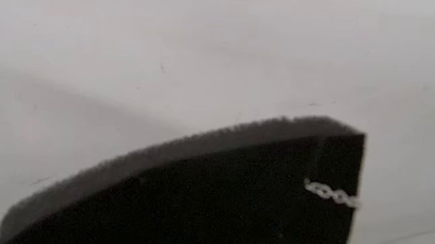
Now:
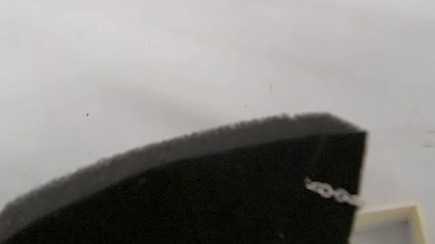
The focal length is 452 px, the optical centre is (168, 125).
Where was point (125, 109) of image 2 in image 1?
[13, 99]
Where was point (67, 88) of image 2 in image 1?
out of view
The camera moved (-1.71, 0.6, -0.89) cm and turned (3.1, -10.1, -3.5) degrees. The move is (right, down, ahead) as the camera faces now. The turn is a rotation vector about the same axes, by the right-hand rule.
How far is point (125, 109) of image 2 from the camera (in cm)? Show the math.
Same point in image 1: (13, 99)
Lens distortion: small
Corrected for the turn = (13, 99) rotated by (-3.1, 10.1, 3.5) degrees = (99, 117)
Shift in x = 99 - 125 = -26 px
Pixels from centre = 99 - 168 = -69 px
Depth = (focal length * move right - pixels from centre * move ahead) / shift = (452 * (-1.71) - (-69) * (-0.89)) / (-26) = (-772.92 - 61.41) / (-26) = -834.33 / (-26) = 32.1 cm
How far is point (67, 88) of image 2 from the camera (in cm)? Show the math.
Same point in image 1: out of view, so can't triangulate
Depth by eye: about 34.5 cm
